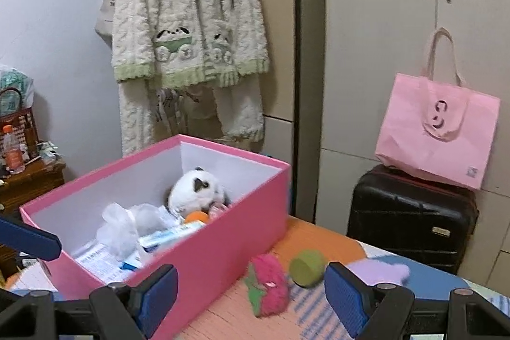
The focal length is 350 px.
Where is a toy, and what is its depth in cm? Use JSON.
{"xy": [265, 278], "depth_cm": 36.6}
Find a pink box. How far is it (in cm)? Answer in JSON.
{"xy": [212, 257], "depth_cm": 36.4}
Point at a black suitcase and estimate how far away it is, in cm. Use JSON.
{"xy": [415, 218], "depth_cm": 86.7}
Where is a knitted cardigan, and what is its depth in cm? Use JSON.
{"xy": [188, 19], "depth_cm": 101.8}
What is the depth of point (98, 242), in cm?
47.7
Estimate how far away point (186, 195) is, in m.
0.500
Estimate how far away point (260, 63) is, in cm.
120.2
